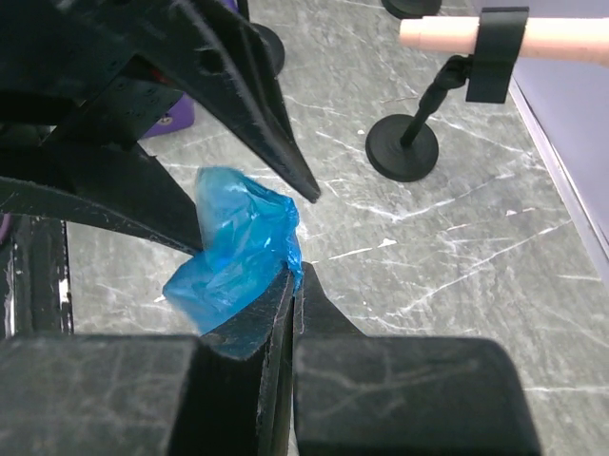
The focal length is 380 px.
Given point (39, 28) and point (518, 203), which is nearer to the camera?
point (39, 28)

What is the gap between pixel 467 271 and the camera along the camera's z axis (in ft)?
1.702

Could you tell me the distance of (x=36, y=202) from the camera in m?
0.134

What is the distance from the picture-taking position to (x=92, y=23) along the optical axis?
9.2 cm

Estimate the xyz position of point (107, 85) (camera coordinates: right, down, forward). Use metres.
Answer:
(-0.077, -0.053, 0.139)

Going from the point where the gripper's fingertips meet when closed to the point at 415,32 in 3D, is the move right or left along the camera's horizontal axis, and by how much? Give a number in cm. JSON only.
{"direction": "right", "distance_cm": 10.7}

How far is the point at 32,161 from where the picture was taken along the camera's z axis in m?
0.133

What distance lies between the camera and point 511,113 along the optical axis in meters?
0.609

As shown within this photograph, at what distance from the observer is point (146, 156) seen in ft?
0.626

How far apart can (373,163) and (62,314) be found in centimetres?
46.0

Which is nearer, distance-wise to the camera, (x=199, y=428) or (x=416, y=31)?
(x=199, y=428)

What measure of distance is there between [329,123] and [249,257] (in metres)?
0.456

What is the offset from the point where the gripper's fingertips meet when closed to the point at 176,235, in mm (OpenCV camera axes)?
(-56, -14, 20)

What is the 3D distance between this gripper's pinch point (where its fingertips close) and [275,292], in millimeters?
38

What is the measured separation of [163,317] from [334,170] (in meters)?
0.307

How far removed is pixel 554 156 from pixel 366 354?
0.688 m

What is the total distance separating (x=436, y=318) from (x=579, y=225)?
0.274 m

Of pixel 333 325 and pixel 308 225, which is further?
pixel 308 225

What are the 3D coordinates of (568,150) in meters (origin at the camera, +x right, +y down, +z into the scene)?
(0.411, -0.121, 0.591)

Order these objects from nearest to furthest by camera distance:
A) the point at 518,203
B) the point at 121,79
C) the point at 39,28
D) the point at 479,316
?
the point at 39,28
the point at 121,79
the point at 479,316
the point at 518,203

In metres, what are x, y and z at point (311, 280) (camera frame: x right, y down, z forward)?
(0.000, 0.018, 0.124)

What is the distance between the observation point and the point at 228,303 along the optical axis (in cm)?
16.2

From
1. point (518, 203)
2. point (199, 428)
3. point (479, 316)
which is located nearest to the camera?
point (199, 428)

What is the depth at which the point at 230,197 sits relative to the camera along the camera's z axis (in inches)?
6.22

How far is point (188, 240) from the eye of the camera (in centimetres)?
17.4

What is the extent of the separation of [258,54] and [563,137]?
2.010 feet

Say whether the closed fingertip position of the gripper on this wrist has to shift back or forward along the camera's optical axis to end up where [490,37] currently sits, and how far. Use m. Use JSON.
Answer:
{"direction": "forward", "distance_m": 0.191}
